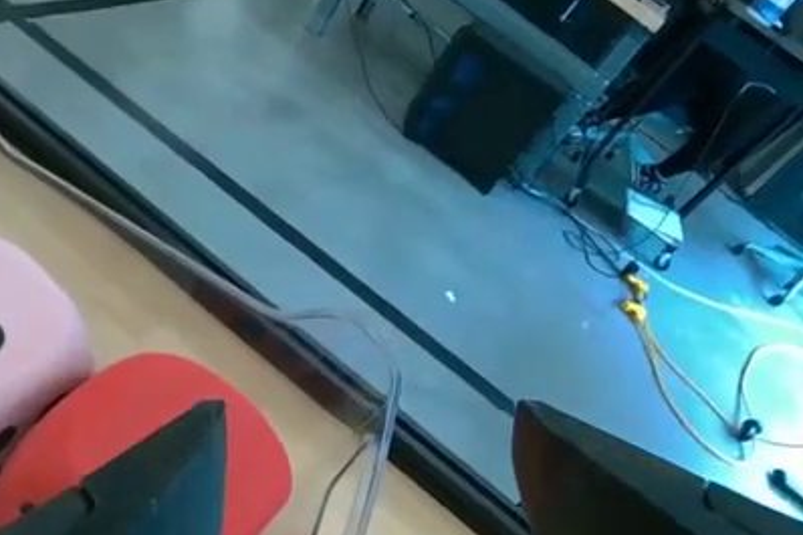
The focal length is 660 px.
whats the distance to the red die at 118,414 from the gripper fingers
Answer in a sentence.

Distance is 13.6 centimeters.

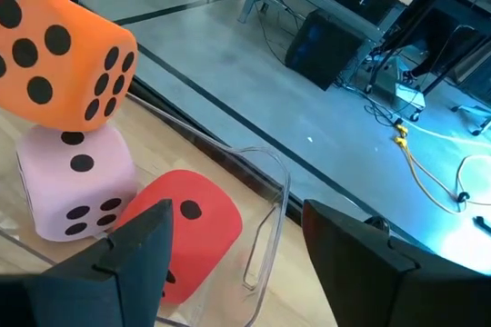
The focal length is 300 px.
whats the distance to the pale pink die at 74,185 from the gripper fingers
Answer in a sentence.

Distance is 15.5 centimeters.

